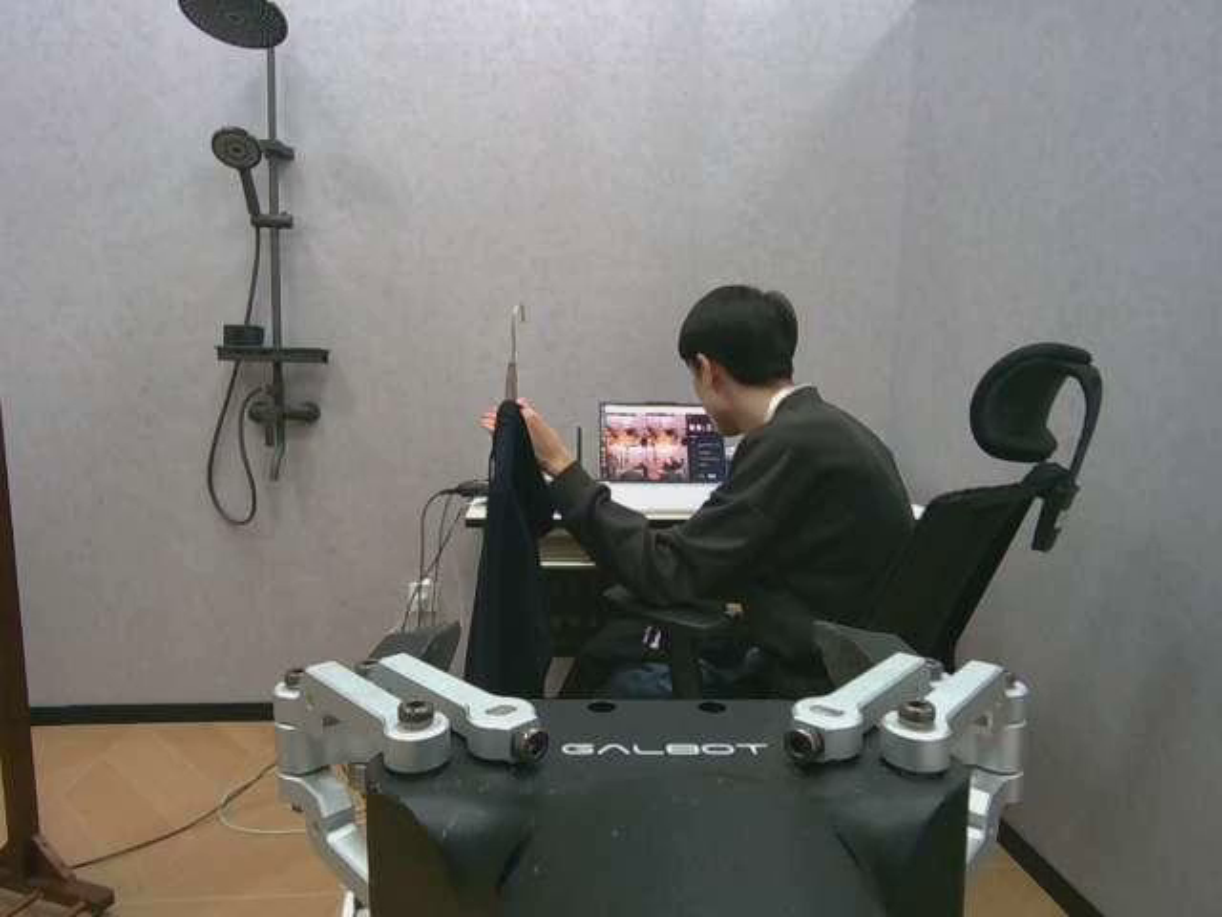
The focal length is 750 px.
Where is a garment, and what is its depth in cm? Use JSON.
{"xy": [804, 530], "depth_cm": 114.4}
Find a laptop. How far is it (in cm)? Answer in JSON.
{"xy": [663, 459], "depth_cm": 203.5}
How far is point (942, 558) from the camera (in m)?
1.055
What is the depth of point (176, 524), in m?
2.166
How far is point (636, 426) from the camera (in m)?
2.048
